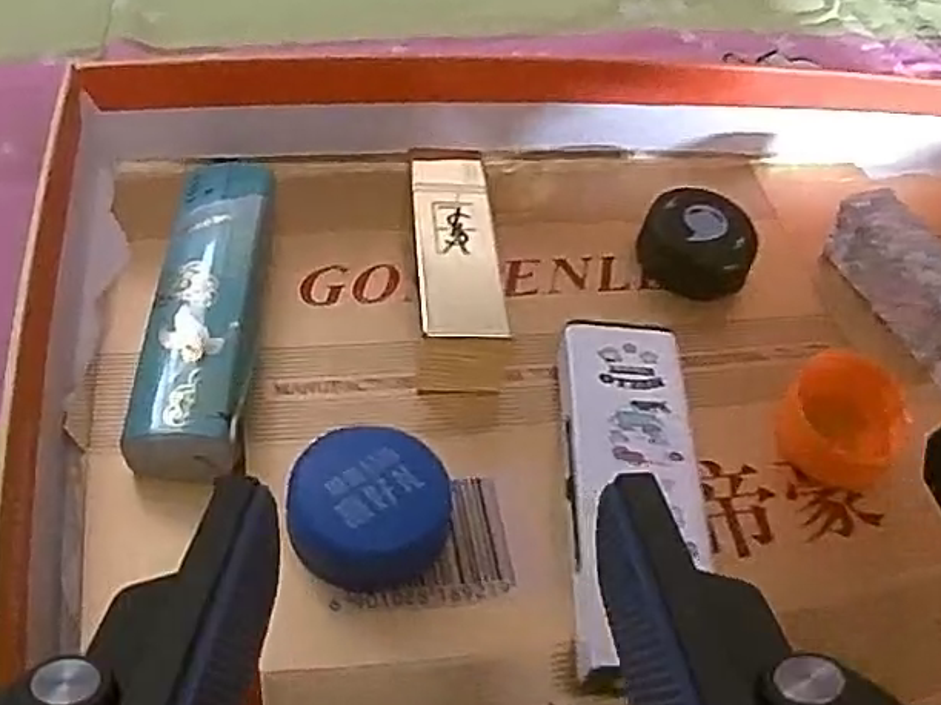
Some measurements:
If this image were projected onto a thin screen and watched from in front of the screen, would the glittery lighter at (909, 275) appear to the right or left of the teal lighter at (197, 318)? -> Right.
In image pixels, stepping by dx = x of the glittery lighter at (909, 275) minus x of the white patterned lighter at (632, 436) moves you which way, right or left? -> Right.
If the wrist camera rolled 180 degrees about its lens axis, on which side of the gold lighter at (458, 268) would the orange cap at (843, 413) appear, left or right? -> Left.
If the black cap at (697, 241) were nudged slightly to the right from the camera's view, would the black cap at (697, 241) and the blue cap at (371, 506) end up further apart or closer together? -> Further apart.
